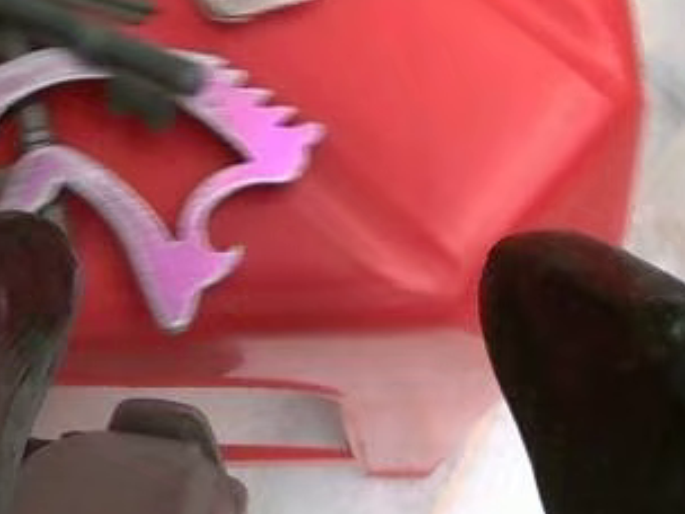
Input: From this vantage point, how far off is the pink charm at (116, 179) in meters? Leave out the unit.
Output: 0.139
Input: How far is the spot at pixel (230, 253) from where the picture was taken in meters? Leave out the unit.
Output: 0.139
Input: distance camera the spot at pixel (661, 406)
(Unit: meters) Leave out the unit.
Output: 0.071
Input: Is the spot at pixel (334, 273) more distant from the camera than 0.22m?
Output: No
